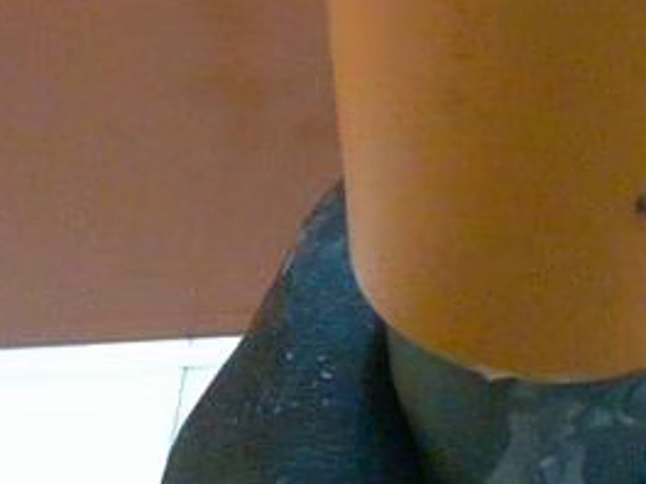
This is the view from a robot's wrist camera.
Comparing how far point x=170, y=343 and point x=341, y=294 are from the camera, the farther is point x=170, y=343.
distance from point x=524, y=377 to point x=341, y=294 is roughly 1.8 cm
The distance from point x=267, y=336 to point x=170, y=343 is 99.1 cm.
